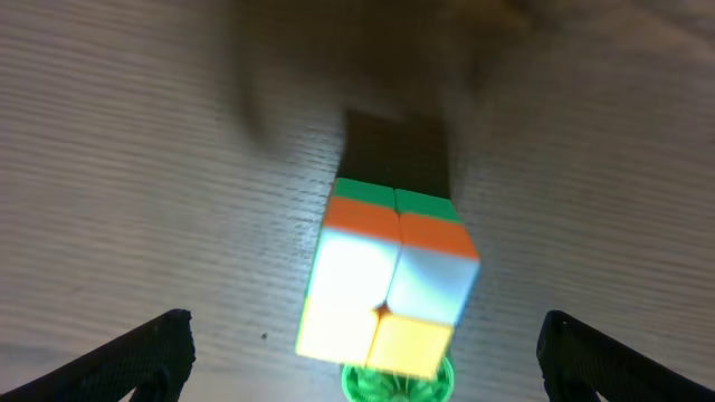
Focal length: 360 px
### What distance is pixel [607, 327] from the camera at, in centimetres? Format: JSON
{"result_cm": 17.4}

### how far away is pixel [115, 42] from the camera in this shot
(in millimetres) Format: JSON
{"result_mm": 137}

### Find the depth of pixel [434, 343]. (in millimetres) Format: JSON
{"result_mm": 118}

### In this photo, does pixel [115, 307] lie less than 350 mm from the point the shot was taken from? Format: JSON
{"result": true}

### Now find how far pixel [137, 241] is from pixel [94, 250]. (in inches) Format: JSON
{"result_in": 0.9}

